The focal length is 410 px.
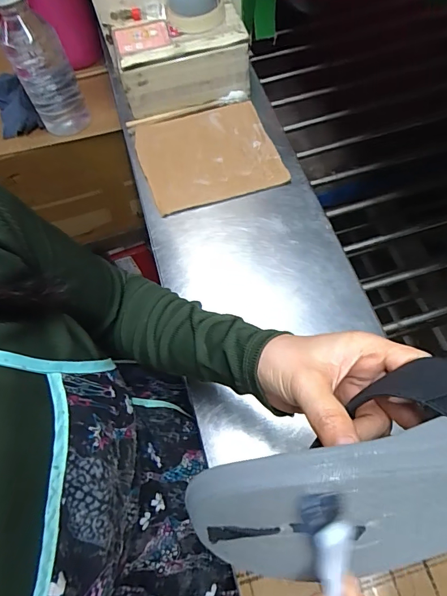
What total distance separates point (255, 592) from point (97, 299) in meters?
0.299

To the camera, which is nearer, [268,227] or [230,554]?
[230,554]

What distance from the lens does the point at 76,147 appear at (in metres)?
0.810

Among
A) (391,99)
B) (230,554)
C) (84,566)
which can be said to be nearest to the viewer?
(230,554)

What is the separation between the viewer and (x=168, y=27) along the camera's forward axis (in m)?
0.619

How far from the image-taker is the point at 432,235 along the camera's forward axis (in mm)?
1052

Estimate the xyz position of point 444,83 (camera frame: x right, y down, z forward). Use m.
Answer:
(0.362, -0.350, 0.662)

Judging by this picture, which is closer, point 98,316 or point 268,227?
point 98,316

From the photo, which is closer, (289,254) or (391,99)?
(289,254)

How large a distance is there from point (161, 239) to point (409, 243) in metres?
0.765

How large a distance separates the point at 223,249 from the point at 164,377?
0.182 meters

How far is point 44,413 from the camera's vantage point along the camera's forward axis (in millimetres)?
234

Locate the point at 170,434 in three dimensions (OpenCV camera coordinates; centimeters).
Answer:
(-6.0, 15.5, 45.7)

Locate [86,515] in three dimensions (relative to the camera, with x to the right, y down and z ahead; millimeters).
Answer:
(-82, 131, 244)

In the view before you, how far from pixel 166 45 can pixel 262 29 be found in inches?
8.97

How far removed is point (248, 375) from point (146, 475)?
0.662 ft

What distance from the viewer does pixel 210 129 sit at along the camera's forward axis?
0.630 m

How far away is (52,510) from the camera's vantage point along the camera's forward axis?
0.226 m

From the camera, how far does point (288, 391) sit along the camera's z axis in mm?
246

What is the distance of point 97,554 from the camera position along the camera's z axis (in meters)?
0.242

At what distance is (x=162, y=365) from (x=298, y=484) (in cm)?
21.0

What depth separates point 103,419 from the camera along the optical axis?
260 millimetres

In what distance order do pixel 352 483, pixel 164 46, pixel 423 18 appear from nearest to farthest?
pixel 352 483 < pixel 164 46 < pixel 423 18
